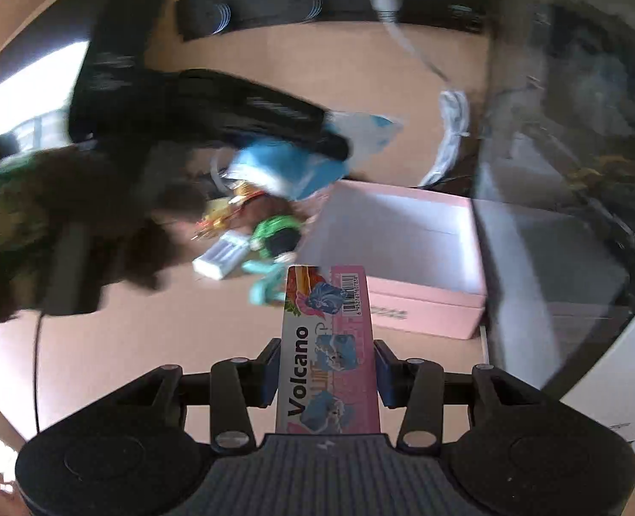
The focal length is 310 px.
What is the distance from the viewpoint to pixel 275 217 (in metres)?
0.426

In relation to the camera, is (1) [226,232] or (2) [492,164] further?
(1) [226,232]

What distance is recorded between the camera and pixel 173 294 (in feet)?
1.279

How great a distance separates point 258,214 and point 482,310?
1.002ft

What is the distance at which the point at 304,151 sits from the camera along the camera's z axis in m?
0.182

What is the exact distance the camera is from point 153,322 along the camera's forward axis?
1.163 ft

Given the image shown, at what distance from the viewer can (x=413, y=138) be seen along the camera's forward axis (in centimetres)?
47.6

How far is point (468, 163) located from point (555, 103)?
11.21 inches

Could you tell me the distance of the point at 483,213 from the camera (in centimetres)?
36.9

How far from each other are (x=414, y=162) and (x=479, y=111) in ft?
0.469

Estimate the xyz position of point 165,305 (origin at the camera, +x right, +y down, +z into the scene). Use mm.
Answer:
(-195, 59, 377)

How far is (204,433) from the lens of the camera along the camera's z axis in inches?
9.73

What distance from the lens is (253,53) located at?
44.2 cm

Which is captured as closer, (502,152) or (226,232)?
(502,152)

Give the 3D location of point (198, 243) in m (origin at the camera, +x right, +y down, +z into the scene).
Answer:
(-0.184, -0.024, 0.475)

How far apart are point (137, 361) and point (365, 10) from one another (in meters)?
0.544

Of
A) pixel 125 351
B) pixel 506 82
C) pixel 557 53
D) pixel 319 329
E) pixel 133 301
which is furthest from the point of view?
pixel 133 301

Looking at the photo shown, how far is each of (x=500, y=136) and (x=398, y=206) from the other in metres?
0.181

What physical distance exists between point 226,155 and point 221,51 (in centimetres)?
20.2

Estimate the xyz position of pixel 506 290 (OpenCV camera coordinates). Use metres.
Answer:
(0.179, 0.029, 0.267)

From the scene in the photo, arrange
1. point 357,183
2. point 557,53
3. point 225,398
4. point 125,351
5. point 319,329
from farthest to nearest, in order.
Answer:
point 357,183 > point 125,351 > point 557,53 > point 319,329 > point 225,398

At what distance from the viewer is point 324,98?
1.549 ft

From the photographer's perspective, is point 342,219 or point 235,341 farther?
point 342,219
